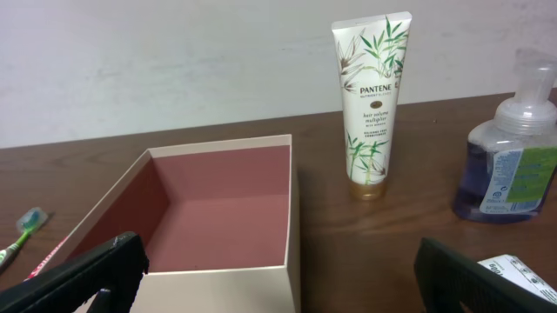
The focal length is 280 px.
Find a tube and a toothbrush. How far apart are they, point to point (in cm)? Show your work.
Tube: at (370, 37), depth ≈ 26.9 cm
Toothbrush: at (30, 223), depth ≈ 38.9 cm
Difference in the image plane ≈ 47.9 cm
Depth difference = 38.9 − 26.9 = 12.0 cm
Distance = √(difference in the image plane² + depth difference²) = √(47.9² + 12.0²) = 49.4 cm
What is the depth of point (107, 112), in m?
0.638
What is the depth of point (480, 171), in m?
0.274
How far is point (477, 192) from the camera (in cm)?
28.5
